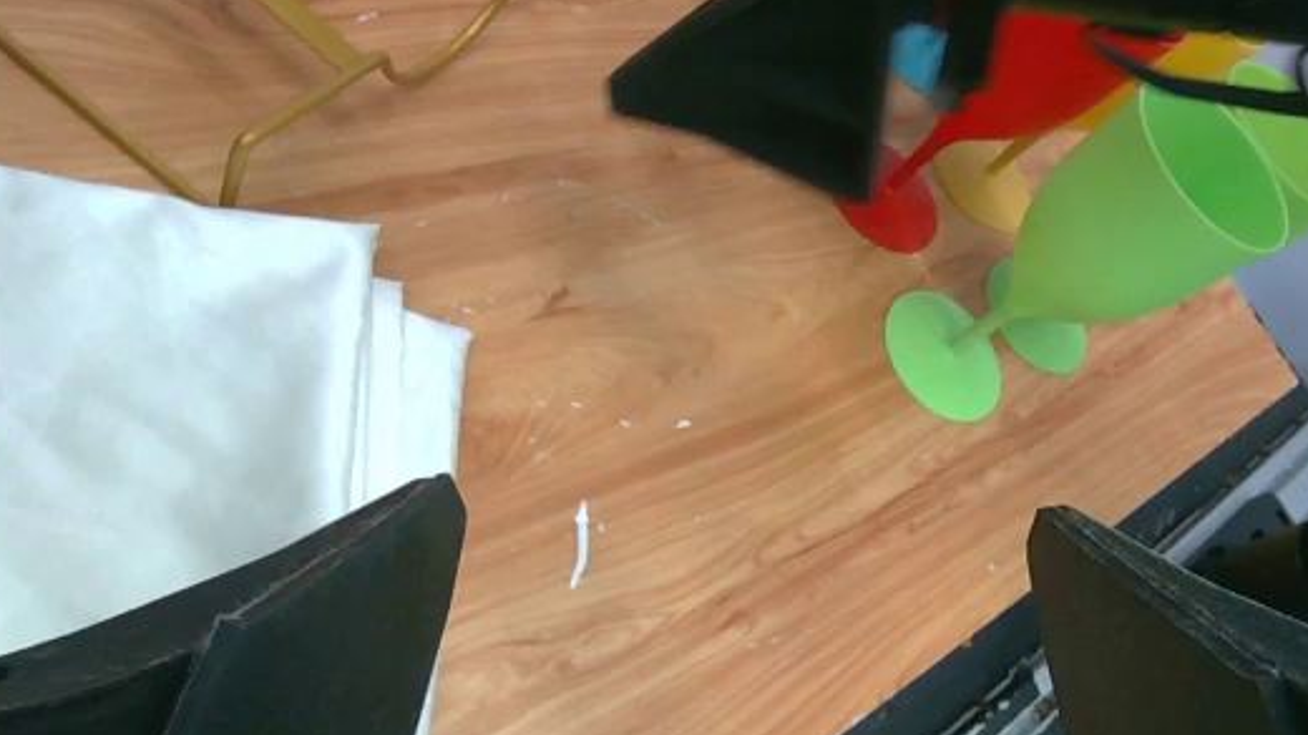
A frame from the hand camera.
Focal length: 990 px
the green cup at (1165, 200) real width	73 millimetres
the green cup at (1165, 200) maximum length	109 millimetres
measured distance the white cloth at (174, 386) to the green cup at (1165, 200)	339 millimetres
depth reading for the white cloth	296 millimetres
